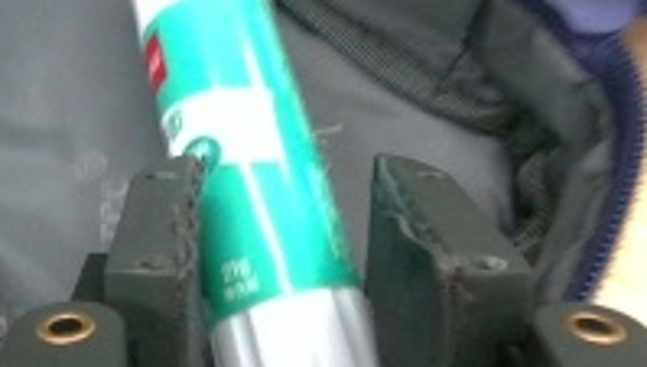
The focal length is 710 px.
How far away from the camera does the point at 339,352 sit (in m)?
0.084

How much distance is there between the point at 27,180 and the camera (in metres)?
0.124

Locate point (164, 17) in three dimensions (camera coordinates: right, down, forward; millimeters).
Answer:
(-28, -29, 119)

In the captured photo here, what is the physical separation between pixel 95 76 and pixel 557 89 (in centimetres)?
8.8

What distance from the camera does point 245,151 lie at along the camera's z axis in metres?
0.093

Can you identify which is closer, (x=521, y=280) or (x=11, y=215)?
(x=521, y=280)

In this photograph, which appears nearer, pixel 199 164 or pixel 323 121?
pixel 199 164

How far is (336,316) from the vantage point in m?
0.086

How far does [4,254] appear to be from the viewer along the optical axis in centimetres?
11.6

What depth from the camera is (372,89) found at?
14.8 cm

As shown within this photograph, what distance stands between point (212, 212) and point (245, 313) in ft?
0.045

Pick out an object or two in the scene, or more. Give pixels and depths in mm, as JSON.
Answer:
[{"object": "glue stick", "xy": [242, 125], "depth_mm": 95}]

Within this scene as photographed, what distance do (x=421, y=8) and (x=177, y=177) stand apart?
7.5 centimetres

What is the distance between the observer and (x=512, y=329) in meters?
0.076

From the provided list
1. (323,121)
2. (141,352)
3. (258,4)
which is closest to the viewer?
(141,352)

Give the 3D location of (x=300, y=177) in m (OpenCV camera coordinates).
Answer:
(-0.003, -0.001, 0.093)

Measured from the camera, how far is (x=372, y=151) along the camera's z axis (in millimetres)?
142

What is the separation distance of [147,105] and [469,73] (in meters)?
0.065
